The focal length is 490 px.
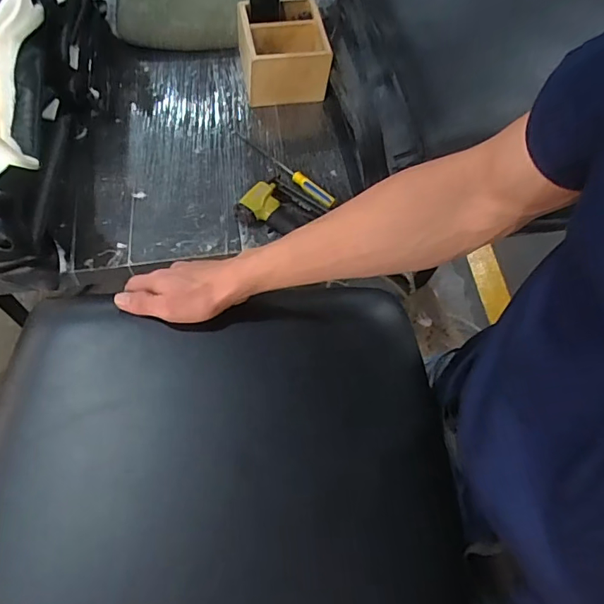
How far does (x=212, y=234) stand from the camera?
102.3 cm

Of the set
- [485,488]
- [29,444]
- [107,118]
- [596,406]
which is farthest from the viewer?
[107,118]

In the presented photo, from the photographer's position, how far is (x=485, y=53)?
1061 millimetres

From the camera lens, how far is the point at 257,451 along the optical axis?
0.46 metres

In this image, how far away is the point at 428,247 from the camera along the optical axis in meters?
0.41

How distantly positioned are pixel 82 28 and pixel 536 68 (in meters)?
1.08

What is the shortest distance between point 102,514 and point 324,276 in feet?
0.93

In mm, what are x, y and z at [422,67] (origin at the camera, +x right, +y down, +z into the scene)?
(244, -481, 999)

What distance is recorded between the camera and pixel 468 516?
453 mm

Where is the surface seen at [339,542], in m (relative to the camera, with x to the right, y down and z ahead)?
(0.031, 0.211, 0.439)

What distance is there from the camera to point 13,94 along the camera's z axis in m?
0.86

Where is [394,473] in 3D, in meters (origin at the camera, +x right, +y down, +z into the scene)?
(0.086, 0.162, 0.475)

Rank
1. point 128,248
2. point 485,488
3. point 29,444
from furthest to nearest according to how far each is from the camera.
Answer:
point 128,248 > point 29,444 > point 485,488

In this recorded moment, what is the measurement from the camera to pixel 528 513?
320 mm

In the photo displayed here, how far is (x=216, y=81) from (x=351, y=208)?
960 mm

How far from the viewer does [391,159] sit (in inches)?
33.06

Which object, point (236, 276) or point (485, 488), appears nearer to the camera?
point (485, 488)

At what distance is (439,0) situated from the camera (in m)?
1.10

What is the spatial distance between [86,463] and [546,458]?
1.182 ft

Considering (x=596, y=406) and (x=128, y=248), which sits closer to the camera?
(x=596, y=406)

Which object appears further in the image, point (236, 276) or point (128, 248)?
point (128, 248)

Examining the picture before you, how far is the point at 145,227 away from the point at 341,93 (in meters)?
0.53

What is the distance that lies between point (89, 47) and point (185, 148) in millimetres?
373
